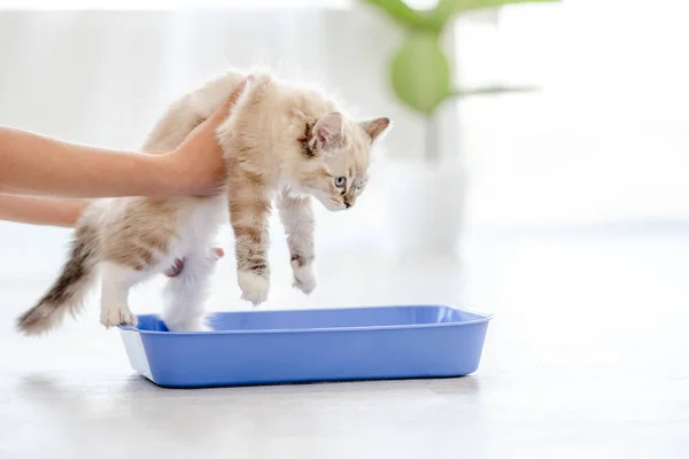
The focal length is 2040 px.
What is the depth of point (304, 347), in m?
1.835
